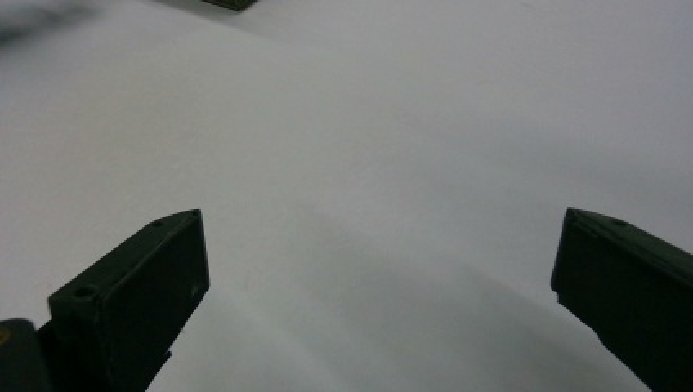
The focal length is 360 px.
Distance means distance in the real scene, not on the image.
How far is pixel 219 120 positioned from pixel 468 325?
163mm

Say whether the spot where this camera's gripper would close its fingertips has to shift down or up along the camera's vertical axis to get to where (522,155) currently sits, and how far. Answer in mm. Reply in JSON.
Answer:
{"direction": "up", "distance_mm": 24}

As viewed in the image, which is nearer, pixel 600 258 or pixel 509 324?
pixel 600 258

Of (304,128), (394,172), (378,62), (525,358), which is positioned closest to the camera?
(525,358)

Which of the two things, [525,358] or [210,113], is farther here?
[210,113]

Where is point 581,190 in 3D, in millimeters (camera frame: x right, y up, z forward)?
(92, 2, 138)

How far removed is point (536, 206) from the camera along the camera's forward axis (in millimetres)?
137

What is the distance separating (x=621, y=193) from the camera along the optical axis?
13.4 cm

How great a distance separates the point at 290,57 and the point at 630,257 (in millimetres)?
204

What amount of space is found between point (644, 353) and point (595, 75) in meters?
0.151

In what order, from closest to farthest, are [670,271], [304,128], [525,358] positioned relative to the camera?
[670,271], [525,358], [304,128]

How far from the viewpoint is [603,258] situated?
0.241 feet

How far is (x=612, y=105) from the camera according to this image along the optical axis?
159 millimetres

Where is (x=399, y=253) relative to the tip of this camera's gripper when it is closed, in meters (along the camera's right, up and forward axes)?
(0.012, -0.016, 0.023)

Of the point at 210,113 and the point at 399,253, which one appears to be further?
the point at 210,113

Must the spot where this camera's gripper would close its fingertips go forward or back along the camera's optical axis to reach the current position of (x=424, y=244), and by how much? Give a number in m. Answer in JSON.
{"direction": "forward", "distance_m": 0.023}

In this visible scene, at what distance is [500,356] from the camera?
0.360 ft

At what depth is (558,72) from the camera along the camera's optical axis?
176mm

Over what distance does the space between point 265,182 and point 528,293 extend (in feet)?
0.384

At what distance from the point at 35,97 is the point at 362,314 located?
0.920ft

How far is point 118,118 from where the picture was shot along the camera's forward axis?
217mm

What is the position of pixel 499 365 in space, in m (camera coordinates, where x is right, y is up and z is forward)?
(0.047, -0.052, 0.109)

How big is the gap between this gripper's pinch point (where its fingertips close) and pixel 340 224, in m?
0.037

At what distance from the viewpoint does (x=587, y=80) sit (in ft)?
0.558

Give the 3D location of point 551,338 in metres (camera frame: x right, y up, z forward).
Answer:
(0.064, -0.045, 0.110)

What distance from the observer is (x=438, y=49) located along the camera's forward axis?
20.2 centimetres

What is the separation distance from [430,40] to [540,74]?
0.212 feet
